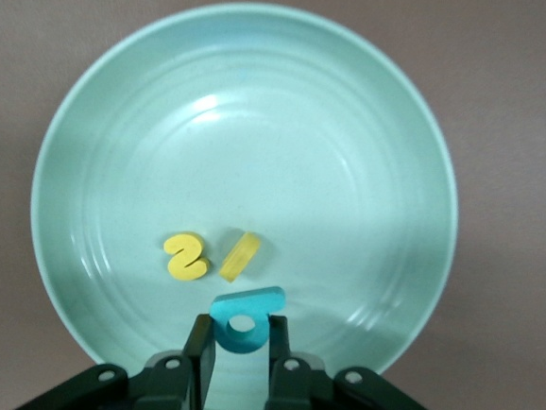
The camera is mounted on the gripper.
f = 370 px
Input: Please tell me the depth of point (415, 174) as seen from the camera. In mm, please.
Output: 180
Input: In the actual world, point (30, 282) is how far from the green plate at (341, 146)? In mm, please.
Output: 183
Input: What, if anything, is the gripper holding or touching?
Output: A blue piece with a round hole.
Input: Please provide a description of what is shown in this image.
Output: A black gripper reaches over a round, pale green-blue plate on a brownish surface, with two small yellow pieces and a blue piece with a hole in view.
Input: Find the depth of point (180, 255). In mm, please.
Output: 187
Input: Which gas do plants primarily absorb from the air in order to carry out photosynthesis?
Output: Plants primarily absorb carbon dioxide.
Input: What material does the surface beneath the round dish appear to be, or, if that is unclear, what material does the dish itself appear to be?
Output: The surface material is unclear, but the dish appears to be made of glossy plastic or ceramic.
